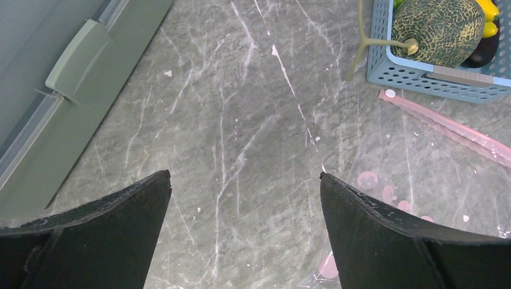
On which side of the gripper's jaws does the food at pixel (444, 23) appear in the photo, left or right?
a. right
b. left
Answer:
a. right
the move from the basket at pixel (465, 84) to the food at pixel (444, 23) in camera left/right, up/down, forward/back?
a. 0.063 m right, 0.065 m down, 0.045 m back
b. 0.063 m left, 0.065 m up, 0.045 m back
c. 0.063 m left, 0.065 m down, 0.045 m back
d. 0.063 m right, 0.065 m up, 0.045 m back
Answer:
b. 0.063 m left, 0.065 m up, 0.045 m back
